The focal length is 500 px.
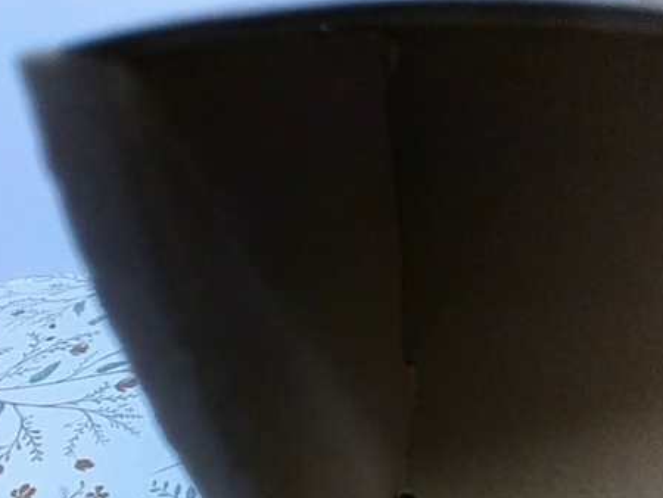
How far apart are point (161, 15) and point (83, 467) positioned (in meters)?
0.40

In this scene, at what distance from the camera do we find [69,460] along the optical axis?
23.4 cm

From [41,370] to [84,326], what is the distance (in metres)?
0.07

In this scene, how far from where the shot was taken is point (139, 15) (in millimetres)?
430

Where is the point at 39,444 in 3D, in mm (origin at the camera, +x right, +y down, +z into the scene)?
(-172, 111, 245)

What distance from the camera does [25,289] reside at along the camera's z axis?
46.5 centimetres

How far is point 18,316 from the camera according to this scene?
0.41m

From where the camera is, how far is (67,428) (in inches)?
10.24

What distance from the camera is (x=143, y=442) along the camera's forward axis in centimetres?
24.7

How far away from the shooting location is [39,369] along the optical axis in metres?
0.32

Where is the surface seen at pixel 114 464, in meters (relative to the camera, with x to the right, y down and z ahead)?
(-0.115, 0.111, 0.231)

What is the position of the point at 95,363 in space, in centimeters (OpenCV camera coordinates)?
(-17.0, 8.0, 32.6)

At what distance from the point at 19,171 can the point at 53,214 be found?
59 mm

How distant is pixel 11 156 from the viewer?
17.71 inches

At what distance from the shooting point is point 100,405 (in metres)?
0.28
